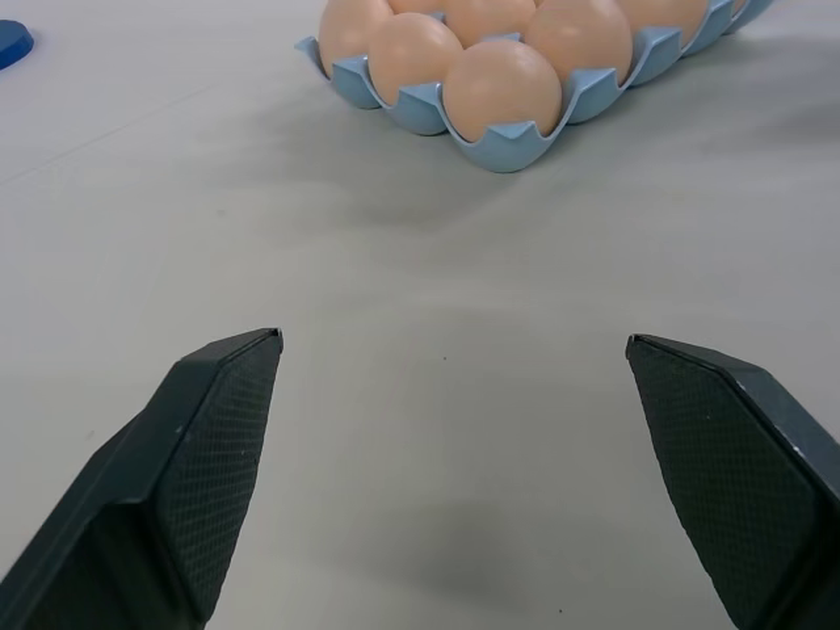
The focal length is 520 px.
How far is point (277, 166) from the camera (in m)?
0.25
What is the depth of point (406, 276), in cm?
19.3
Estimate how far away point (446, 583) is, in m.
0.11
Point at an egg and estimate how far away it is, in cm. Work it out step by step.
Location: (500, 82)
Edge pixels: (442, 93), (560, 84)
Apparent size = √((560 − 442)² + (93 − 84)²) = 118 px
Real size ≈ 4.6 cm
Distance from the camera = focal length × real size ÷ apparent size = 520 × 4.6 ÷ 118 = 20.3 cm
